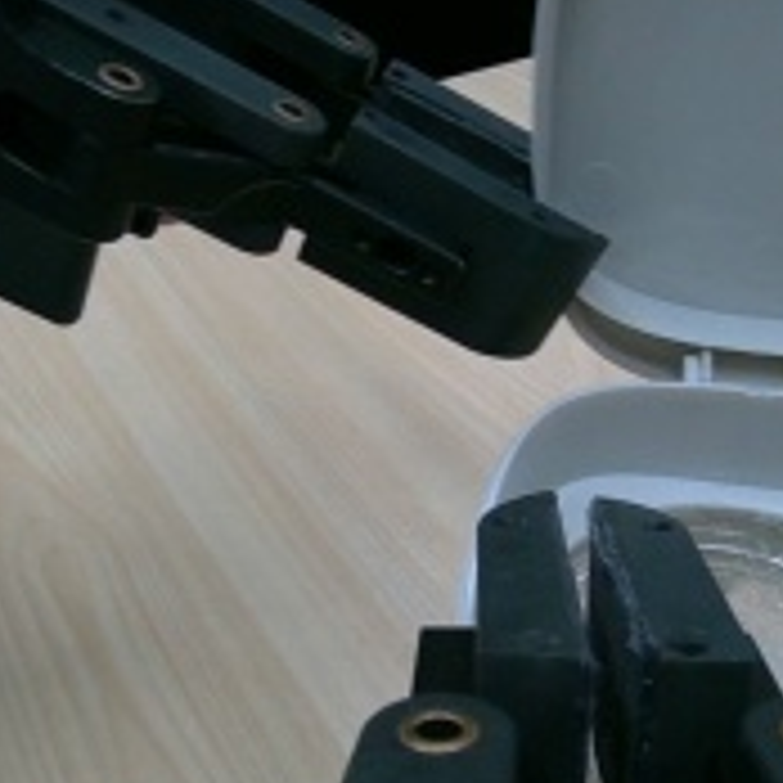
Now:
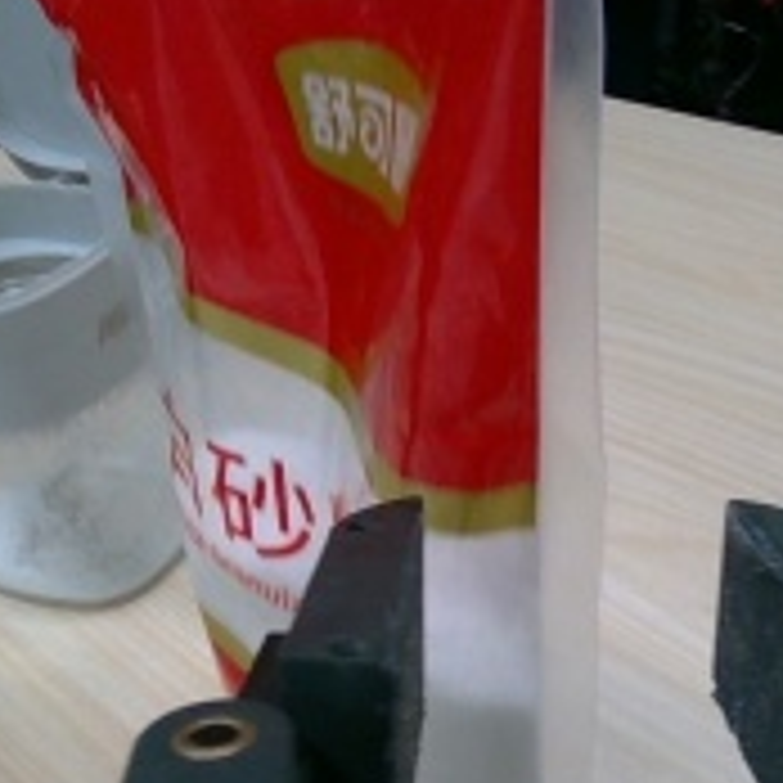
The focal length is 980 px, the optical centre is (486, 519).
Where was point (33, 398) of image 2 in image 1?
out of view
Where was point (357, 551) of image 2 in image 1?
on the gripper
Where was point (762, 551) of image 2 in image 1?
on the gripper
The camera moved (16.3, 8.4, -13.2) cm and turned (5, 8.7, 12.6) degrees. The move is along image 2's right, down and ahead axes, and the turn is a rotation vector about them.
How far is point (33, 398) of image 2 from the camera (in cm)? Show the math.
Match in image 1: out of view, so can't triangulate
Estimated depth ≈ 24.9 cm
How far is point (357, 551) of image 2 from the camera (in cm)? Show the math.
Match in image 1: it moves with the camera, so can't triangulate
Estimated depth ≈ 9.2 cm
